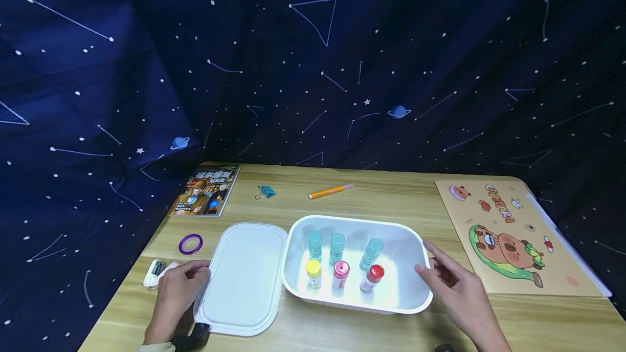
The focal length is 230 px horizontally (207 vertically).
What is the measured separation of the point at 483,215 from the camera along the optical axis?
590 mm

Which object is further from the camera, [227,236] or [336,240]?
[227,236]

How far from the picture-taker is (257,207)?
0.629 m

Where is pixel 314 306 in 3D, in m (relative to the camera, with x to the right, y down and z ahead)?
(0.010, 0.288, 0.459)

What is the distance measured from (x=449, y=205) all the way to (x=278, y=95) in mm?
539

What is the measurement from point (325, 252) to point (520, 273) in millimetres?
411

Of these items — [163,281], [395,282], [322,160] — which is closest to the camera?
[163,281]

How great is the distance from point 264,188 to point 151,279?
33.2cm

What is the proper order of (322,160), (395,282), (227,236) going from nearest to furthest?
1. (395,282)
2. (227,236)
3. (322,160)

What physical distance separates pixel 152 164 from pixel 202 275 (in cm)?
33.9

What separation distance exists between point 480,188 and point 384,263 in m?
0.387

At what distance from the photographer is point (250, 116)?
576mm

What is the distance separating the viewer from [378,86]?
19.59 inches

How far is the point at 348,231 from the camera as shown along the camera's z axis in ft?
1.595

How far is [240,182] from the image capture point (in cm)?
68.8

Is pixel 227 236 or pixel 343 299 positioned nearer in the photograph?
pixel 343 299

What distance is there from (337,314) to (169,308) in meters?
0.302

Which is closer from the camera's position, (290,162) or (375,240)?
(375,240)

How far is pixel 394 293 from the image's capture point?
1.530ft

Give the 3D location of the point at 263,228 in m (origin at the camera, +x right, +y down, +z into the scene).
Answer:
(-0.114, 0.141, 0.569)

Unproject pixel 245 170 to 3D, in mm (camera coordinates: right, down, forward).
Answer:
(-201, -20, 725)

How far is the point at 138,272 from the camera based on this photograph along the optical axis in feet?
1.676

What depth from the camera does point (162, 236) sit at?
1.870 feet
